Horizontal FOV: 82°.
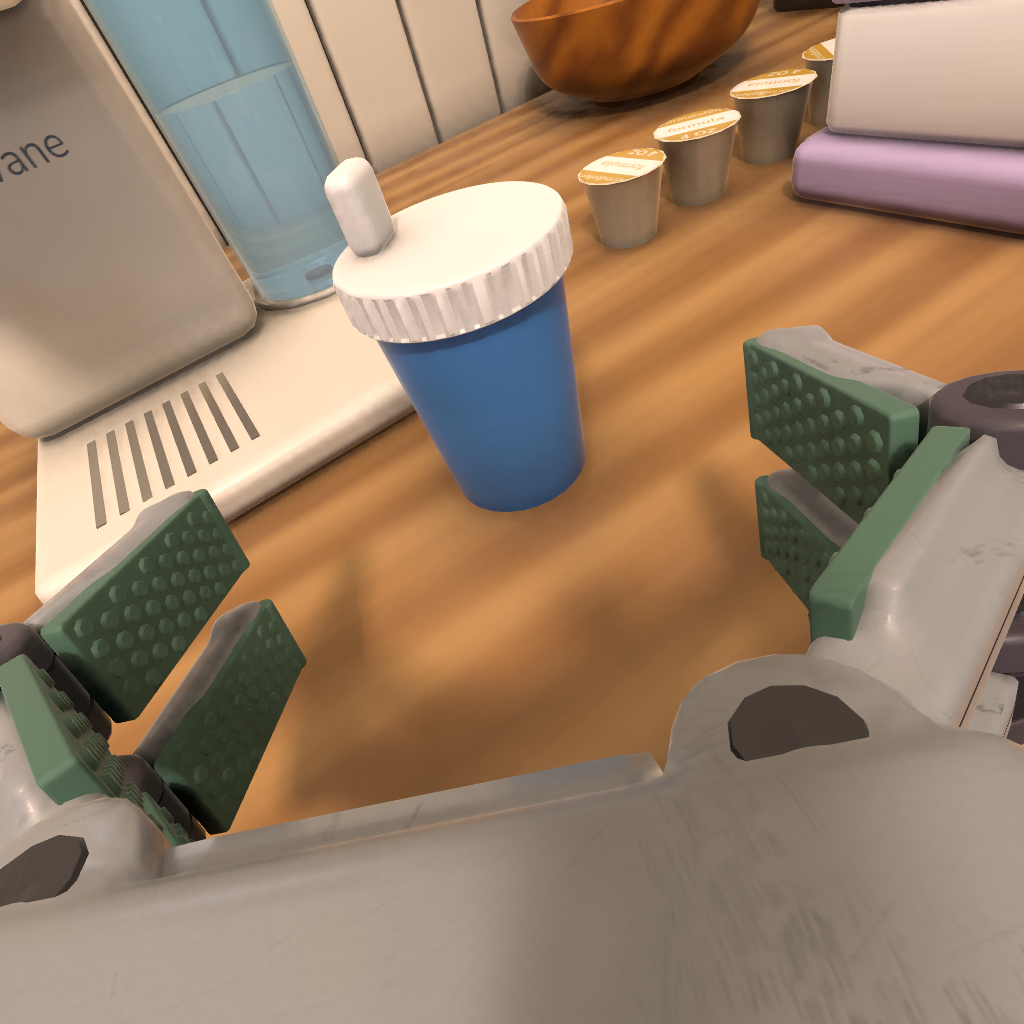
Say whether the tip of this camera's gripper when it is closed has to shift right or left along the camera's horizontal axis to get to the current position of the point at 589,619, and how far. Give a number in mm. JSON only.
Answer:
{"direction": "right", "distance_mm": 27}

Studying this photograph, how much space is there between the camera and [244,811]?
6.35 inches

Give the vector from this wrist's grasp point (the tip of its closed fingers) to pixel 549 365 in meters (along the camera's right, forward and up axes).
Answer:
(0.015, 0.047, 0.046)

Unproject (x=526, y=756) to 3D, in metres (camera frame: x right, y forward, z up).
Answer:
(0.004, 0.152, -0.064)

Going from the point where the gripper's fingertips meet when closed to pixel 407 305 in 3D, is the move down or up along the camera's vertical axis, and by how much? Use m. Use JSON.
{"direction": "up", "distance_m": 0.054}

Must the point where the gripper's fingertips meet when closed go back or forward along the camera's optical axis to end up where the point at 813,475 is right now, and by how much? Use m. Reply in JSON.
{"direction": "back", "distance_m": 0.034}

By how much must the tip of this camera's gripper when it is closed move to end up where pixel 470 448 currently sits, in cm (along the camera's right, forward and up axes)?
(-1.0, 6.1, 2.3)

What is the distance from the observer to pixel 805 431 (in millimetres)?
94

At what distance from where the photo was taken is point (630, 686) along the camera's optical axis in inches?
6.20

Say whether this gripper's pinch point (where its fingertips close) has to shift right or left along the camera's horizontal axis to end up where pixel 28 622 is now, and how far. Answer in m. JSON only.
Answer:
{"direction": "left", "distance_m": 0.070}

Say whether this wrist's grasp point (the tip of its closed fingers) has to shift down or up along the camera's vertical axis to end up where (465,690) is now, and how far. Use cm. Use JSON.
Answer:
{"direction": "down", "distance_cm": 5.0}

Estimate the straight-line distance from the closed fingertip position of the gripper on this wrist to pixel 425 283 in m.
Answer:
0.064

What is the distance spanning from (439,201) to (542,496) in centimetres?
10.2

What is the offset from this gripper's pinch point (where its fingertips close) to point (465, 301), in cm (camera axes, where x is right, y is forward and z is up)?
(-0.8, 1.8, 5.5)

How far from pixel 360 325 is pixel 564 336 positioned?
61mm

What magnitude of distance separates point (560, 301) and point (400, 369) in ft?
0.170

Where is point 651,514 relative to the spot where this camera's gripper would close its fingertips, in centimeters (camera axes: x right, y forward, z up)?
(5.1, 6.7, 0.1)

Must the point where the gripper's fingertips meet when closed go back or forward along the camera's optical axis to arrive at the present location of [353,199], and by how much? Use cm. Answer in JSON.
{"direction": "forward", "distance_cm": 2.7}

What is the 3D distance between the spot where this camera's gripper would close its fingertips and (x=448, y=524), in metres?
0.091

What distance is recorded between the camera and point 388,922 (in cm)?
3.2
